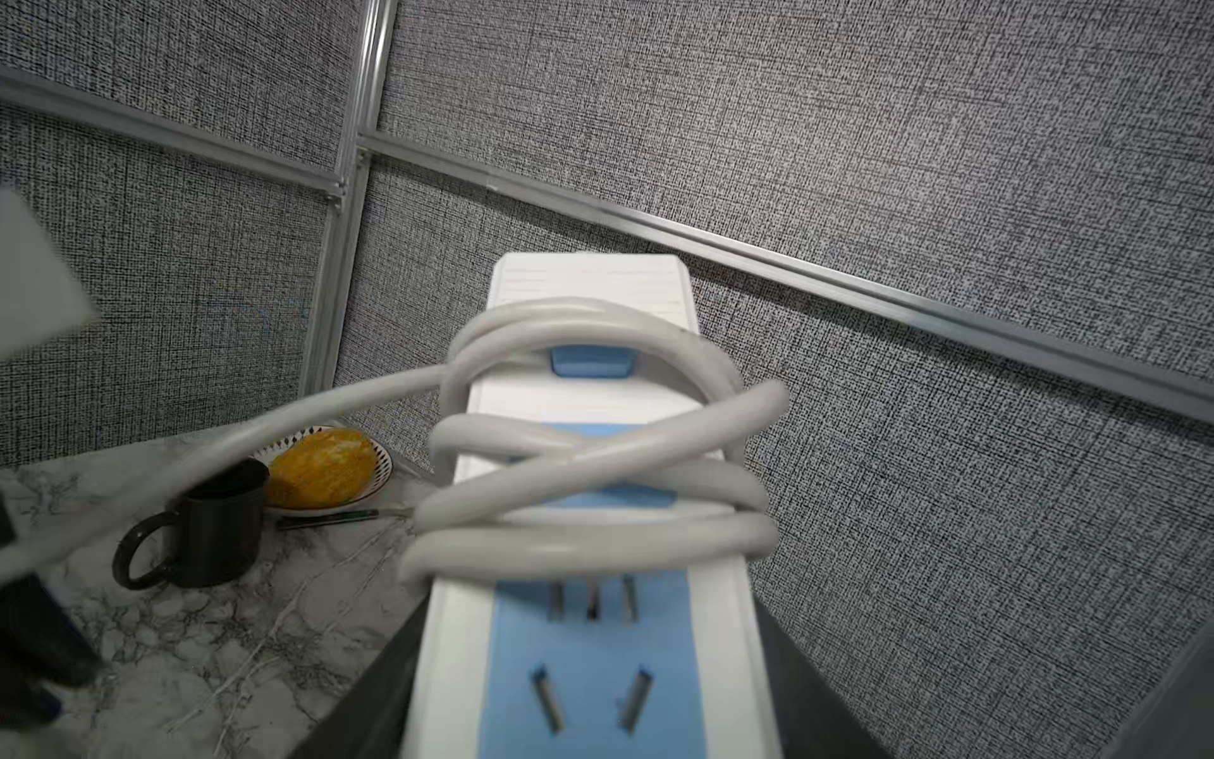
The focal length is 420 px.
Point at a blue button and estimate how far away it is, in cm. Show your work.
Position in the image: (592, 361)
Edge pixels: (549, 361), (635, 363)
Size in the image = sqrt((635 - 549)^2 + (363 - 361)^2) = 86 px
Real size: about 1.8 cm
Depth = focal length * real size / size in the image = 420 * 1.8 / 86 = 8.8 cm
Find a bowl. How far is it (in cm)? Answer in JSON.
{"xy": [383, 459], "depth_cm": 69.8}
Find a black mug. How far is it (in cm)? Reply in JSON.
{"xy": [210, 531], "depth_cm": 43.3}
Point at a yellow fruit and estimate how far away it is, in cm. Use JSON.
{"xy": [323, 467], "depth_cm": 56.9}
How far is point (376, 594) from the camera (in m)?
0.506
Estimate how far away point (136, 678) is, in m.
0.357
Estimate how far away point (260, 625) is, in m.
0.431
